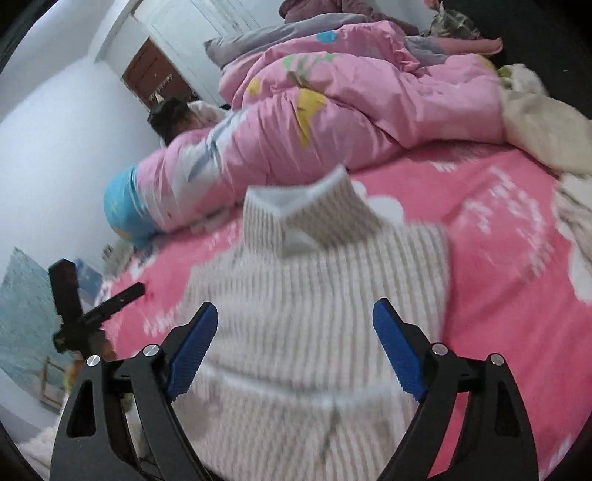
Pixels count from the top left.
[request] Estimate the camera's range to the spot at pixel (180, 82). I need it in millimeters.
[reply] 1849 mm.
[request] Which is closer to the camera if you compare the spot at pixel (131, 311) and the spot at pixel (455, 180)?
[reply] The spot at pixel (455, 180) sits closer.
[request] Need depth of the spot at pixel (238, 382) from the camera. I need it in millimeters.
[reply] Its depth is about 246 mm.
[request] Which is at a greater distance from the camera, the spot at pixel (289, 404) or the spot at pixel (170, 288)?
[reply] The spot at pixel (170, 288), it's more distant.
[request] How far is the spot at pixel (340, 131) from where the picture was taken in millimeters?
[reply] 382 mm or so.
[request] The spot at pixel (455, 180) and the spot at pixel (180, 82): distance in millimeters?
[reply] approx 2794 mm
